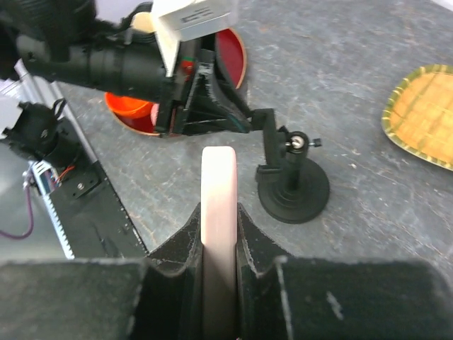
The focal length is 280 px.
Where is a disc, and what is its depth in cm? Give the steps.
Location: (290, 205)
Opposite edges: (266, 210), (328, 180)
Size in pixels = √((328 - 266)² + (210 - 180)²) = 69 px
Real size ≈ 10.7 cm
Depth = focal length × real size / size in pixels = 280 × 10.7 / 69 = 43.4 cm
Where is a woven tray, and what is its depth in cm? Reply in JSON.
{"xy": [417, 117], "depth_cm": 44.1}
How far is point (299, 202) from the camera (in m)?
0.422
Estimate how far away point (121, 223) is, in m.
0.488
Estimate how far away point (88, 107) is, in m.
0.611
